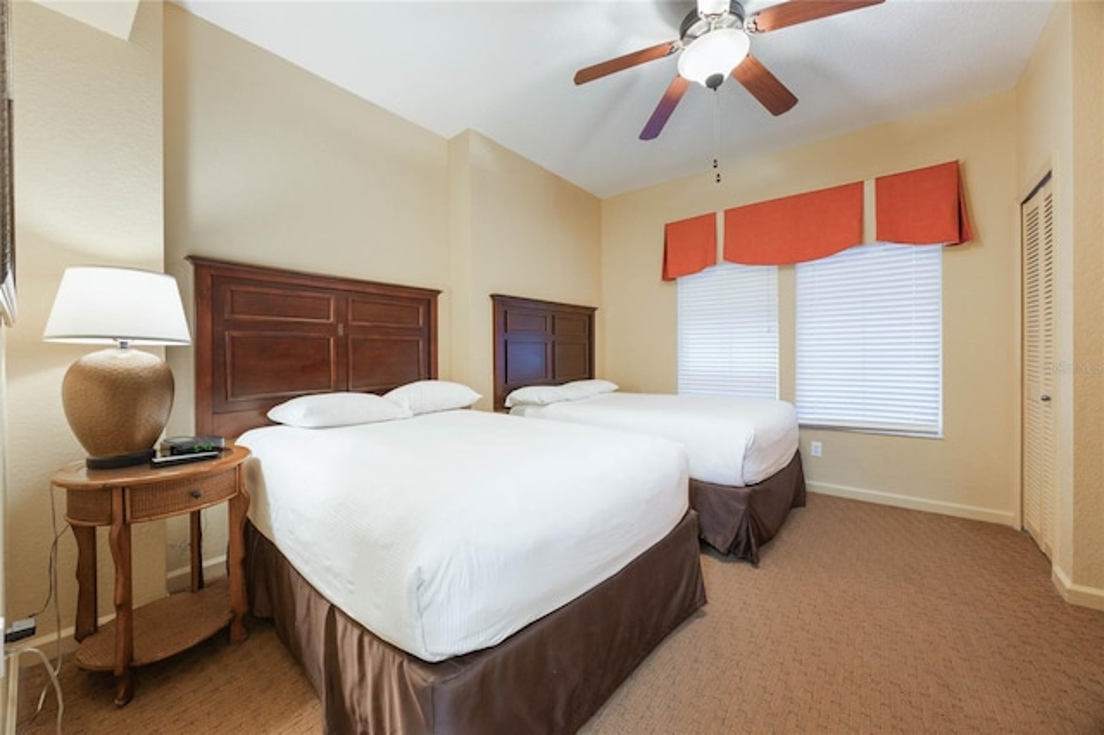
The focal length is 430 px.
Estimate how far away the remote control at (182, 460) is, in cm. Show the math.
Opposite edges: (151, 462), (220, 455)
True size across the line of sight ≈ 26.1 cm
Size in the image = √((220 − 151)² + (462 − 455)²) = 69 px
Distance from the camera = focal length × true size ÷ size in the image = 430 × 26.1 ÷ 69 = 162.7 cm
